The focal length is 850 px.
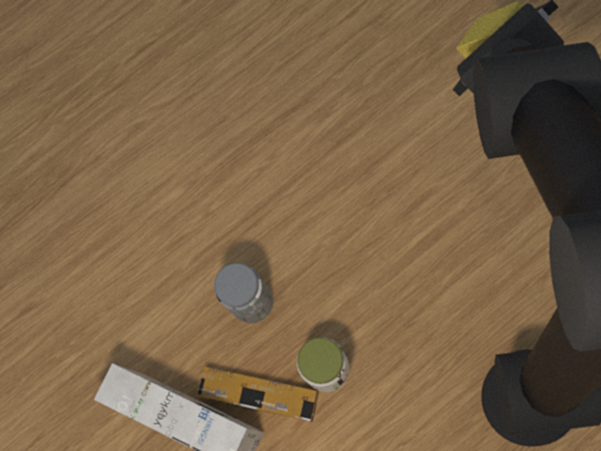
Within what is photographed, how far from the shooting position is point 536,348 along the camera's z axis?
939 millimetres

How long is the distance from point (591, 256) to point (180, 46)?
3.420 ft

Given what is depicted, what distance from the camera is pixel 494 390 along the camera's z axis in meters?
1.253

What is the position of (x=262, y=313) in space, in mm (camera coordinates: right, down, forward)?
(-59, 135, 1313)

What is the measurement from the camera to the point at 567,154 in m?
0.742

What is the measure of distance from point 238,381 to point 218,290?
16.1 cm

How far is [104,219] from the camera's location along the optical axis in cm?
143.1

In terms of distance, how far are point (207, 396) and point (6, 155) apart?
1.847ft

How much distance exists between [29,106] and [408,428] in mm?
851

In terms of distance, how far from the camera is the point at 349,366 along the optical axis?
1320mm

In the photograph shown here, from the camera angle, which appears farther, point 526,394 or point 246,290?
point 246,290

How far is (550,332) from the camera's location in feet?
2.740

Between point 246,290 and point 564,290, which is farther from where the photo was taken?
point 246,290

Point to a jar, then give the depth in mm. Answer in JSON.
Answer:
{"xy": [323, 364], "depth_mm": 1201}

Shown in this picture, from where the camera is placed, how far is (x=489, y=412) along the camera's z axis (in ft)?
4.085

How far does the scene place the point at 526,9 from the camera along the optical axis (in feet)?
3.348

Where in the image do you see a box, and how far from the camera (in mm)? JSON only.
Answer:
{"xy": [258, 394], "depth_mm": 1285}

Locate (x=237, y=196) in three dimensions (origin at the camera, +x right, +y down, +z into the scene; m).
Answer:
(-0.105, -0.048, 1.416)
